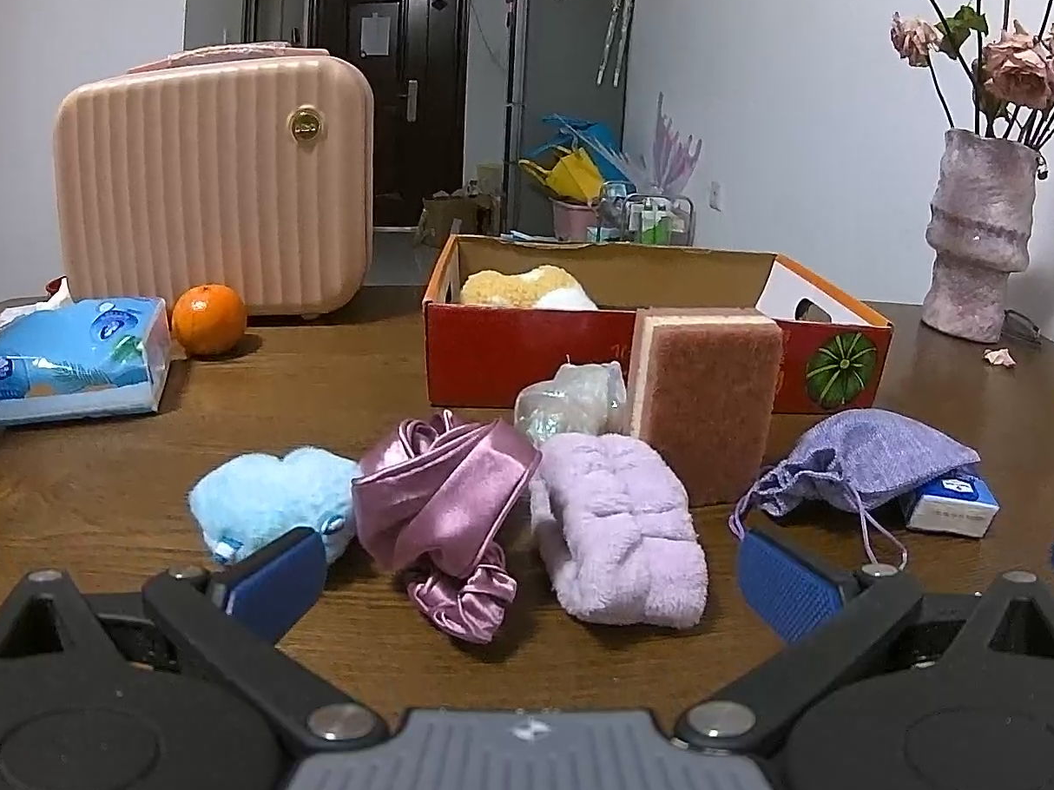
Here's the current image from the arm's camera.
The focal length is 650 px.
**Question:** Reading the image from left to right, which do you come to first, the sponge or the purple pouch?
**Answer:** the sponge

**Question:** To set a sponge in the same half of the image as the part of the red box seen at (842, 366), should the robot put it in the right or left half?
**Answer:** right

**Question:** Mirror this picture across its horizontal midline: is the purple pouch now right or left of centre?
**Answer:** right

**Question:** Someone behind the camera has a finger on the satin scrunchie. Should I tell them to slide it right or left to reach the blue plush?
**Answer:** left

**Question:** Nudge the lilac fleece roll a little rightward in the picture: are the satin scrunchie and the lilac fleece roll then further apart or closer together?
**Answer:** further apart

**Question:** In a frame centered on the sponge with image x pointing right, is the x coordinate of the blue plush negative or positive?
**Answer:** negative

